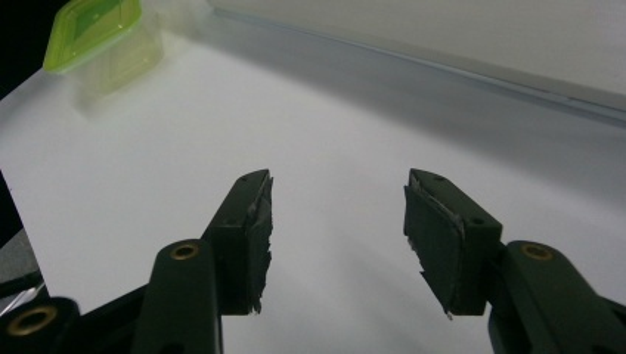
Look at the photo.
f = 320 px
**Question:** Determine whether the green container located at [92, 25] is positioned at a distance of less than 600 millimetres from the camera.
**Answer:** yep

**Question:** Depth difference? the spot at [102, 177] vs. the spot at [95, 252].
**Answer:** ~41 millimetres

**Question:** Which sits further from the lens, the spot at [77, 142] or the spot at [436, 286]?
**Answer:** the spot at [77, 142]

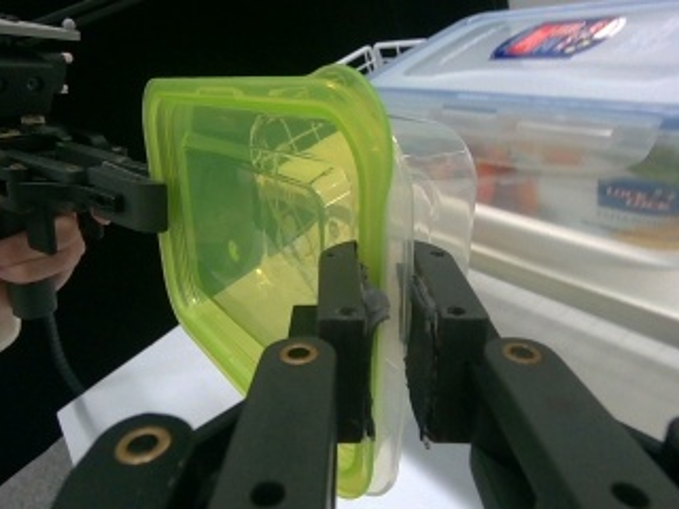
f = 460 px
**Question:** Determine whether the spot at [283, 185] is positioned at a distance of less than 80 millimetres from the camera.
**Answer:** nope

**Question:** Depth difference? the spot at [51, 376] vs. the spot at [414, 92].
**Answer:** ~931 millimetres

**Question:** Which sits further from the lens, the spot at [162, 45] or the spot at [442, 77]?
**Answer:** the spot at [162, 45]

